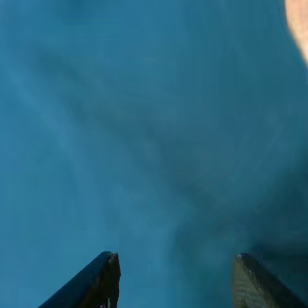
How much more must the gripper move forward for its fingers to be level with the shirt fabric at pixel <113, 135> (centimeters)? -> 8.6
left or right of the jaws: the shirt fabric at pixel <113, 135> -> left
